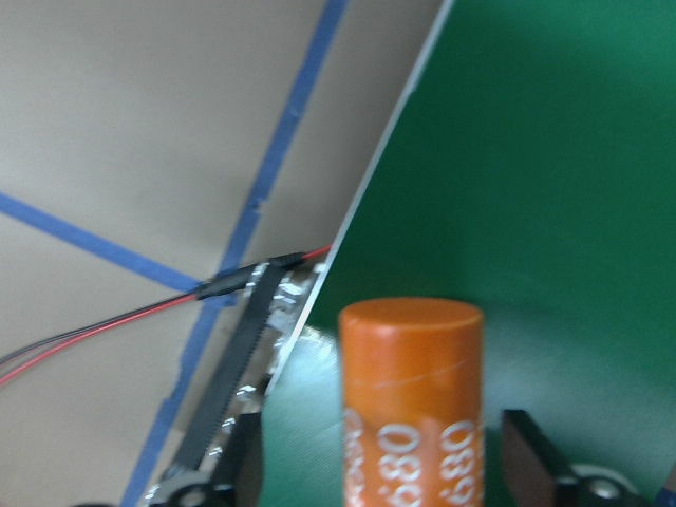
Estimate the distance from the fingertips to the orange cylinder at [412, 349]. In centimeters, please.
3.6 centimeters
